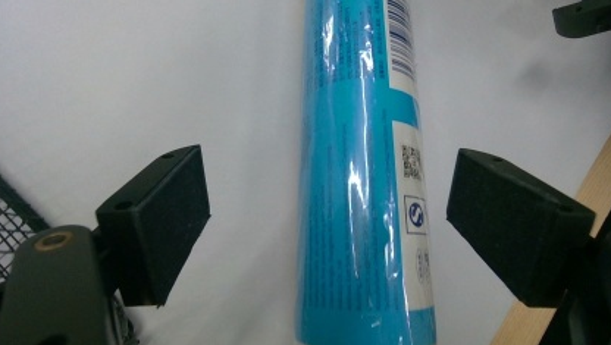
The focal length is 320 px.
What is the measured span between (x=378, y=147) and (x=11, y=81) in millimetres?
226

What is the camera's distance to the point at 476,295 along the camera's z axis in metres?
0.17

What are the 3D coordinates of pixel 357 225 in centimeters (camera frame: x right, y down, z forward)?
(2.0, 2.1, 12.5)

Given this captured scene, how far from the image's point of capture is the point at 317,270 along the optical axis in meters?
0.13

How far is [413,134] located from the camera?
13.9cm

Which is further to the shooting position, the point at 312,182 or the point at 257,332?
the point at 257,332

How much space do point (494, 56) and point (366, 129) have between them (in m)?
0.14

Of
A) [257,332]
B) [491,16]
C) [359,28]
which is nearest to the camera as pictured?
[359,28]

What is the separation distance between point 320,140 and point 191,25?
0.453 feet

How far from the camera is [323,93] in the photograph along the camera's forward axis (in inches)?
5.67

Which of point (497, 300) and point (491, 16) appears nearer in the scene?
point (497, 300)

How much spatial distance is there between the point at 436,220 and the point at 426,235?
54mm

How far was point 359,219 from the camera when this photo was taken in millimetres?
125

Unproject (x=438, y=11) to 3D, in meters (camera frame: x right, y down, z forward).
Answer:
(0.092, -0.112, 0.220)

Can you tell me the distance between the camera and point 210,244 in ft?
0.58

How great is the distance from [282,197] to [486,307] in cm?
12.6

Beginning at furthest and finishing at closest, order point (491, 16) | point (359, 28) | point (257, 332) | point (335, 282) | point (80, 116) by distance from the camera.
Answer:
point (491, 16) → point (80, 116) → point (257, 332) → point (359, 28) → point (335, 282)

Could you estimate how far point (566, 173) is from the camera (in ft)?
0.62

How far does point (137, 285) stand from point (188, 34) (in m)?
0.18

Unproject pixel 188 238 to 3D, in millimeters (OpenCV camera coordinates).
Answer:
(-33, 19, 90)

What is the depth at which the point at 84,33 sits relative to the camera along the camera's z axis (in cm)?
20.8

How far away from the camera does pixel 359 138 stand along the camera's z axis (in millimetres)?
133
